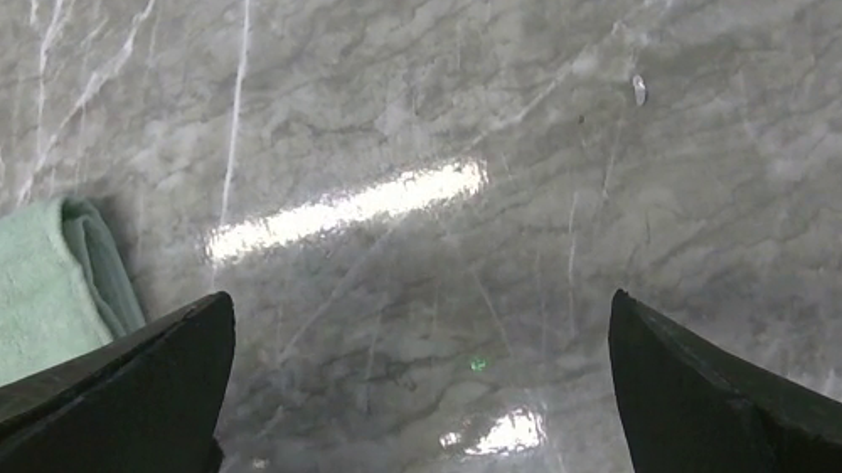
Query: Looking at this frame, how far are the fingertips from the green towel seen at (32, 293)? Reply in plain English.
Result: Around 9.3 inches to the green towel seen at (32, 293).
